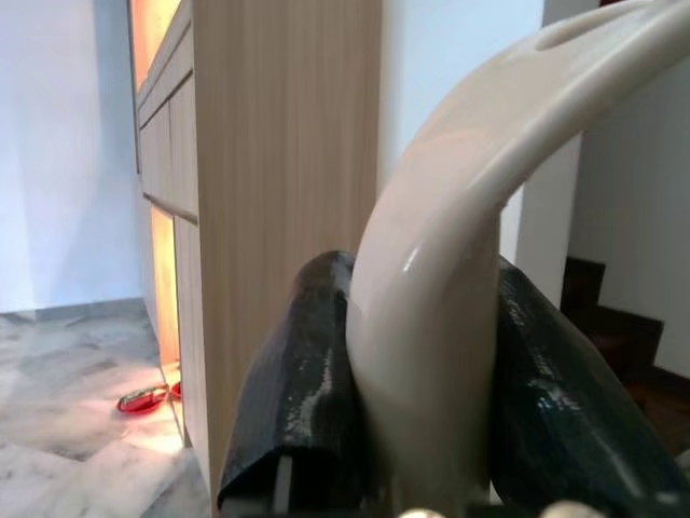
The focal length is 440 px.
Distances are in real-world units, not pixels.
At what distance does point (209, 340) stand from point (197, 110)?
471mm

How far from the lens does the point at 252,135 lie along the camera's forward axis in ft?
2.960

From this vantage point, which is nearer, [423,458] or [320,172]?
[423,458]

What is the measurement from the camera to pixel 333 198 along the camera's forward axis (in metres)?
1.006

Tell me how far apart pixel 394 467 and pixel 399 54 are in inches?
39.40

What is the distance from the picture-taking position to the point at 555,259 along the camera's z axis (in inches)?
30.30

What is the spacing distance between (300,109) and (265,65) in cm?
11.2

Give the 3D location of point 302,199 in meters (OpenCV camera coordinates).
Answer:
(-0.093, -0.122, 0.968)

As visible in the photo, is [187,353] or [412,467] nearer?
[412,467]

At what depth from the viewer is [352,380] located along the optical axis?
6.2 centimetres

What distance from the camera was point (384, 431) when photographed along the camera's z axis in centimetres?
6.2

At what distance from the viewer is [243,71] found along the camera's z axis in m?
0.873

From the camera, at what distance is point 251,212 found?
920 mm

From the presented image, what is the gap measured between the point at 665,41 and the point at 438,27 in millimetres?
869

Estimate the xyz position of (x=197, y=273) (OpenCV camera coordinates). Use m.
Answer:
(-0.311, 0.042, 0.919)

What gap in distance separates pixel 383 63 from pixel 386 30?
0.069 metres

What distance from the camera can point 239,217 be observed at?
0.909m

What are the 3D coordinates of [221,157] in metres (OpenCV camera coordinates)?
(-0.249, -0.196, 0.877)

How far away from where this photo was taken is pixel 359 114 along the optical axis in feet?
3.313

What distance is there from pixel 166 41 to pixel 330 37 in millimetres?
463

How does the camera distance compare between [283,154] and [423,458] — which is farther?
[283,154]
